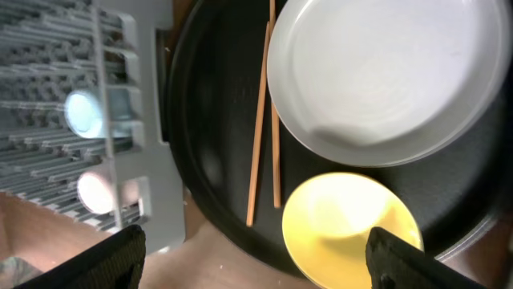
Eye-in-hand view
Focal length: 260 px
How far should the hand move laterally to line up with the round black tray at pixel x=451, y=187? right by 173mm
How much does the wrist need to advance for the fingertips to be even with the round black tray? ~120mm
